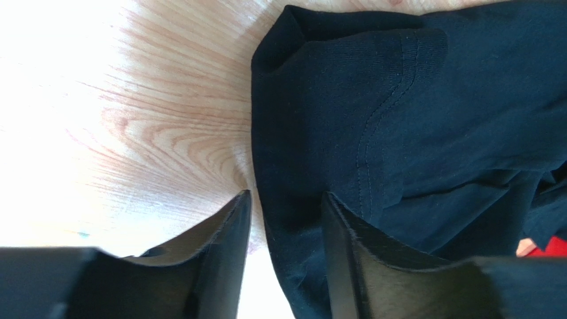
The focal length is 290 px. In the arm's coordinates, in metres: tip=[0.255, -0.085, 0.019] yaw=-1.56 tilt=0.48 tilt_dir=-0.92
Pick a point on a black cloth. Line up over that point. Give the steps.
Black cloth: at (410, 103)
Going straight down, the gripper lands at: (285, 197)
Gap right in the image ≈ 0.076 m
Gap up in the image ≈ 0.039 m
Image right, in the arm's axes = (cos(yaw), sin(yaw)) = (cos(-1.56), sin(-1.56)) = (0.011, -1.000)
Image up, in the arm's axes = (-sin(yaw), cos(yaw)) = (1.000, 0.011)
Move = gap right × image right + gap up × image up = 0.076 × (0.011, -1.000) + 0.039 × (1.000, 0.011) = (0.040, -0.076) m
New position = tip + move = (0.255, -0.085) + (0.040, -0.076) = (0.295, -0.161) m
Distance to move = √(0.040² + (-0.076)²) = 0.086 m
Already lined up (within 0.02 m)? 0.086 ≥ 0.02, so no
